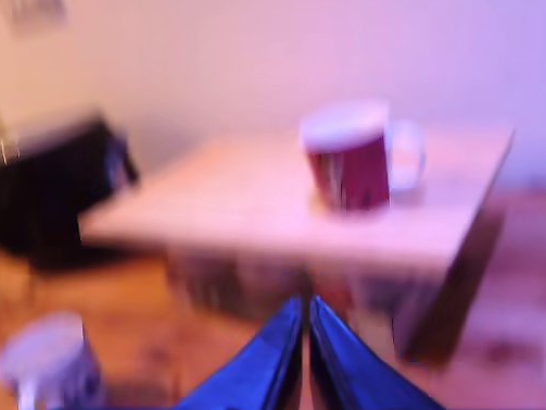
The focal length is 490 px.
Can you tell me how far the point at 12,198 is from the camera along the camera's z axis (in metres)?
0.780

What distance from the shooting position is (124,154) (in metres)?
0.881

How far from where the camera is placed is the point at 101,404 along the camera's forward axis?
0.485 m

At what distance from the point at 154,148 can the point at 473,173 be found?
65.0cm

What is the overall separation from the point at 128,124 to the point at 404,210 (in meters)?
0.671

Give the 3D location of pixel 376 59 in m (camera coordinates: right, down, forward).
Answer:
(0.149, -0.211, 0.709)

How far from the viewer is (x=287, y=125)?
2.707ft

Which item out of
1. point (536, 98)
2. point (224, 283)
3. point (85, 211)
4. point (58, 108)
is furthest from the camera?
point (58, 108)

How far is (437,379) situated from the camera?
44.4 centimetres

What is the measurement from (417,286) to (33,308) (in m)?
0.585

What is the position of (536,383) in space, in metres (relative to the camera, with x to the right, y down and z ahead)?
(0.224, 0.152, 0.412)

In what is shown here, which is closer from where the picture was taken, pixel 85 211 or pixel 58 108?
pixel 85 211

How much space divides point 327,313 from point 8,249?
2.755 feet

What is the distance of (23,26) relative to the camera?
3.163ft

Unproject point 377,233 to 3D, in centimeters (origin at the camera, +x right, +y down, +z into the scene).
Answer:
(9.3, 2.5, 43.4)

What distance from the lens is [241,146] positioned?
32.56 inches

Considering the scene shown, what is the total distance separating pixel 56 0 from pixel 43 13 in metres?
0.043

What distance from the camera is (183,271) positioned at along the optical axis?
588 millimetres

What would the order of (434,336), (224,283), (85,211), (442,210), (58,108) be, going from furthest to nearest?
(58,108), (85,211), (224,283), (434,336), (442,210)

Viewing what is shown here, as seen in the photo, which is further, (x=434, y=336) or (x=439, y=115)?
(x=439, y=115)

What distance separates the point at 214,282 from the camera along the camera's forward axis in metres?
0.579

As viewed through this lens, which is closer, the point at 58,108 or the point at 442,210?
the point at 442,210

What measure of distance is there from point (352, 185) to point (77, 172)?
0.526m
